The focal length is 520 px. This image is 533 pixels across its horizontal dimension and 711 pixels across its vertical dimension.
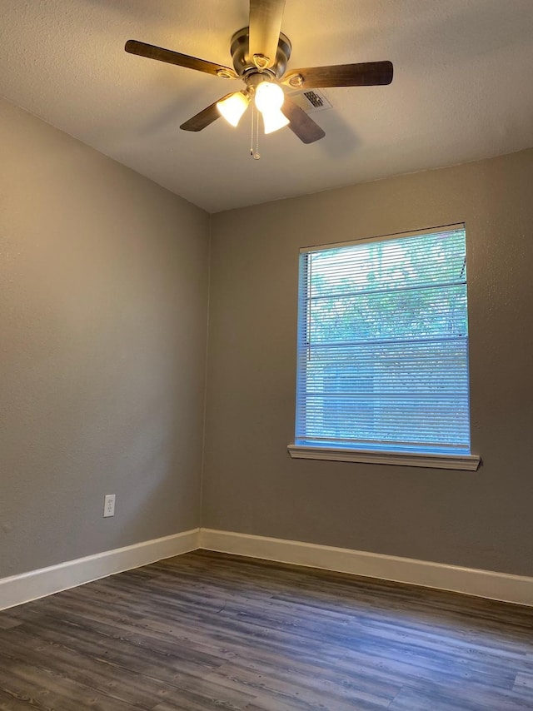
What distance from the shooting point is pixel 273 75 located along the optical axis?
6.59 ft

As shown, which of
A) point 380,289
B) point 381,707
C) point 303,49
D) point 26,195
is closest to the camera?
point 381,707

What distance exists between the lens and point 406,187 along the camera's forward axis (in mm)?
3125

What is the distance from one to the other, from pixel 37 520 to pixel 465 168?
294 centimetres

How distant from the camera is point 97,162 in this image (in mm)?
2916

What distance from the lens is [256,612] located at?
2.36 m

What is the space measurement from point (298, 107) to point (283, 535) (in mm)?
2430

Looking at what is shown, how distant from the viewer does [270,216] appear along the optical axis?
11.7 ft

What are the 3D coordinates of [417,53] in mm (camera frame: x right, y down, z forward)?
(609, -1216, 2090)

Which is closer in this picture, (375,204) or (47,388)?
(47,388)

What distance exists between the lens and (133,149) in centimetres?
289

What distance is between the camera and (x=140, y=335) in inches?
124

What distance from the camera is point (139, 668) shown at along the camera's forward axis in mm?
1796

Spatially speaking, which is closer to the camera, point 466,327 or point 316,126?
point 316,126

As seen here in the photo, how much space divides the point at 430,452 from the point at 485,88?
182 cm

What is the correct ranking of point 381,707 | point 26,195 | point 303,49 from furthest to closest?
point 26,195 > point 303,49 > point 381,707

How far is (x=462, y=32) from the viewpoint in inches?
77.4

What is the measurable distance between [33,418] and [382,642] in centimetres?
184

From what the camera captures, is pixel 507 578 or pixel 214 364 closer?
pixel 507 578

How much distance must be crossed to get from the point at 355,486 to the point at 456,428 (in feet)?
2.22

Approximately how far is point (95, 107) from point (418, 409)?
2.31 m

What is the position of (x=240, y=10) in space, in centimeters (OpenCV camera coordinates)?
(-10, -125, 188)

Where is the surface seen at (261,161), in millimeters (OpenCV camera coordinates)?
(-31, -1123, 2998)
